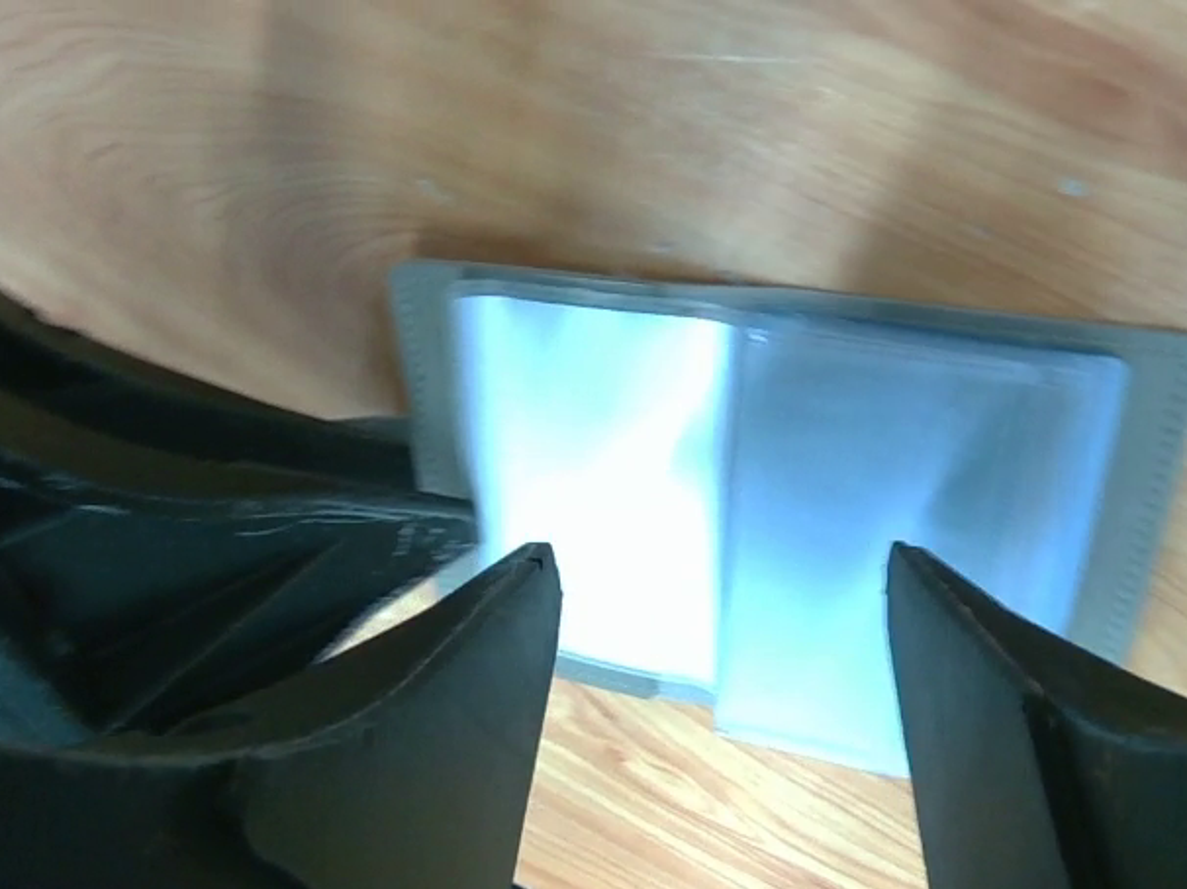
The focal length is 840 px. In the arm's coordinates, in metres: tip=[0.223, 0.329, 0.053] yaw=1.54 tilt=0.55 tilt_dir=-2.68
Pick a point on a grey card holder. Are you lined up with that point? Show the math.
Grey card holder: pixel (719, 435)
Spot straight below the gripper: (726, 508)
Offset right in the image ≈ -0.002 m
Offset up in the image ≈ 0.015 m
Image right, in the arm's axes = (cos(yaw), sin(yaw)) = (cos(1.54), sin(1.54)) = (0.031, 1.000)
Image up, in the arm's axes = (-sin(yaw), cos(yaw)) = (-1.000, 0.031)
Move = offset right × image right + offset up × image up = -0.002 × (0.031, 1.000) + 0.015 × (-1.000, 0.031) = (-0.015, -0.002) m
New position = tip + move = (0.223, 0.329) + (-0.015, -0.002) = (0.208, 0.327) m
Length of the move = √((-0.015)² + (-0.002)²) = 0.015 m
Lined up (within 0.02 m)? 0.015 < 0.02, so yes
